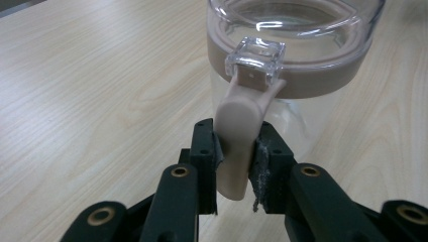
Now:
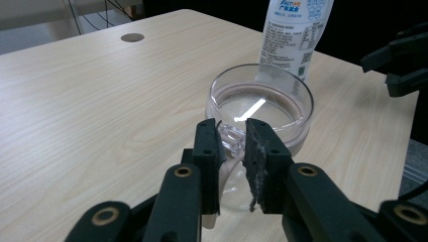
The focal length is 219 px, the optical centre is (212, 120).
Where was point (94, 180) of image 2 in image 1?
[101, 151]
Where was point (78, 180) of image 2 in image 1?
[82, 153]
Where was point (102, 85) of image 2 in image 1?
[93, 44]
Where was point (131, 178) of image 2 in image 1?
[146, 143]
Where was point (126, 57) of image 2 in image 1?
[116, 12]
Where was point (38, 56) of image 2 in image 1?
[13, 24]
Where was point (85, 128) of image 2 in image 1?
[81, 94]
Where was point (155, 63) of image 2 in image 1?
[151, 12]
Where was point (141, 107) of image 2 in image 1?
[143, 62]
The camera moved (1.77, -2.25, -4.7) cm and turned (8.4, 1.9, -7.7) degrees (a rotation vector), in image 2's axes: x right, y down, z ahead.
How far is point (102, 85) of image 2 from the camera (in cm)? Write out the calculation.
Same point in image 1: (93, 44)
Lens distortion: small
Corrected for the turn = (93, 44) rotated by (-8.4, -1.9, 7.7) degrees = (98, 62)
Disparity in y = 62 - 85 = -23 px
Pixels from centre = 62 - 120 = -58 px
Depth = (focal length × move down - pixels from centre × move ahead) / disparity = (219 × (-2.25) - (-58) × (-4.7)) / (-23) = (-492.75 - 272.6) / (-23) = -765.35 / (-23) = 33.3 cm
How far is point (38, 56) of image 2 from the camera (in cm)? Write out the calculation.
Same point in image 1: (13, 24)
Lens distortion: small
Corrected for the turn = (13, 24) rotated by (-8.4, -1.9, 7.7) degrees = (24, 33)
Disparity in y = 33 - 56 = -23 px
Pixels from centre = 33 - 120 = -87 px
Depth = (focal length × move down - pixels from centre × move ahead) / disparity = (219 × (-2.25) - (-87) × (-4.7)) / (-23) = (-492.75 - 408.9) / (-23) = -901.65 / (-23) = 39.2 cm
